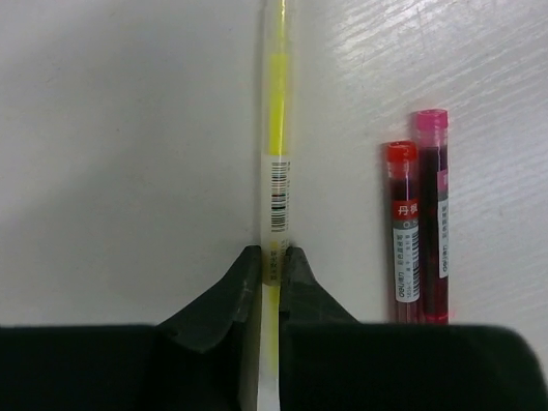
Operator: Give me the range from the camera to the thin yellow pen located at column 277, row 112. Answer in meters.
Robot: 0.129 meters
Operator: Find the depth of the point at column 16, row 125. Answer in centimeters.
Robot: 13.6 centimeters
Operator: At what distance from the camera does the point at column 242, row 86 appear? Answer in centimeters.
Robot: 12.8 centimeters
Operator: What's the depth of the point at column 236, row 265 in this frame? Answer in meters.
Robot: 0.123 meters
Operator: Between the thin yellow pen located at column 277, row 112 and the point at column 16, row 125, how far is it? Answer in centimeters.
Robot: 8.7 centimeters
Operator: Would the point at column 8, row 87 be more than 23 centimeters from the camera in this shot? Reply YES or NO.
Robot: NO
